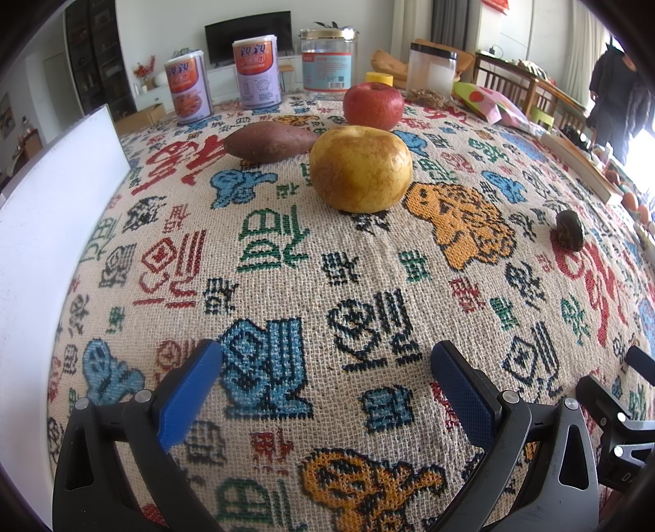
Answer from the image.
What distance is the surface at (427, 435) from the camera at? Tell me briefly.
Its depth is about 3.3 inches.
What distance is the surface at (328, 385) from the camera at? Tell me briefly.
Its depth is about 4.0 inches.
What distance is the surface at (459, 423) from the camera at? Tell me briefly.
Its depth is about 3.4 inches.
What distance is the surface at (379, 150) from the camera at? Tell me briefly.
Its depth is about 4.9 inches.
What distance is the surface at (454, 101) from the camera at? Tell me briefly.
Its depth is about 15.4 inches.
